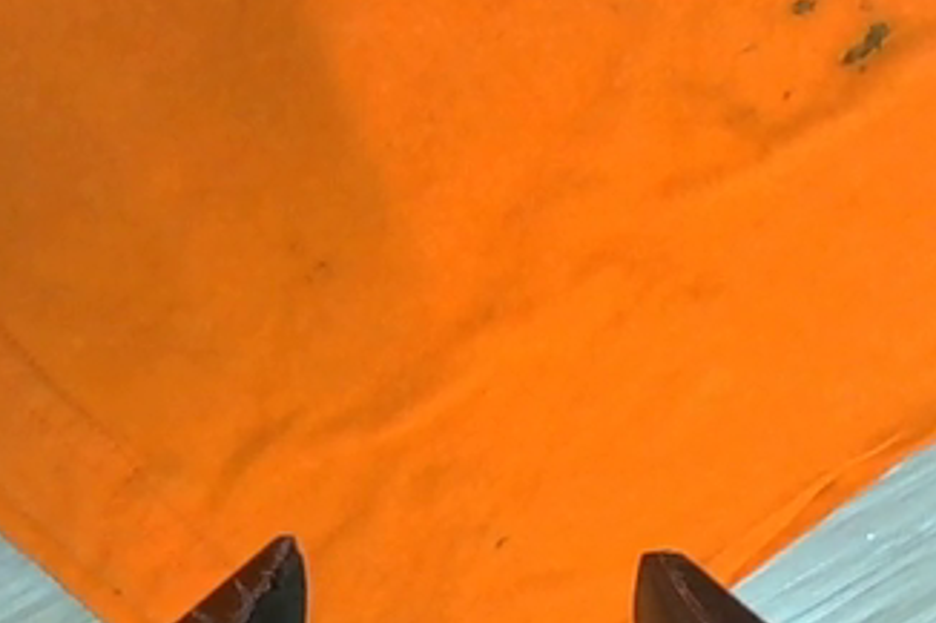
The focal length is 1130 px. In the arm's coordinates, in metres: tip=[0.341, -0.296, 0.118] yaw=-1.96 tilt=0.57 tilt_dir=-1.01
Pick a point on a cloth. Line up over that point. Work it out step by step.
Cloth: at (443, 101)
Going straight down, the gripper lands at: (312, 327)
Error right in the picture ≈ 0.029 m
Error up in the picture ≈ 0.045 m
Picture right, in the arm's axes = (cos(yaw), sin(yaw)) = (cos(-1.96), sin(-1.96)) = (-0.379, -0.925)
Picture up, in the arm's axes = (-sin(yaw), cos(yaw)) = (0.925, -0.379)
Move = error right * picture right + error up * picture up = 0.029 * (-0.379, -0.925) + 0.045 * (0.925, -0.379) = (0.031, -0.044) m
New position = tip + move = (0.341, -0.296) + (0.031, -0.044) = (0.372, -0.340) m
Length of the move = sqrt(0.031^2 + (-0.044)^2) = 0.054 m
Lined up to begin with (within 0.02 m)? 0.054 >= 0.02, so no
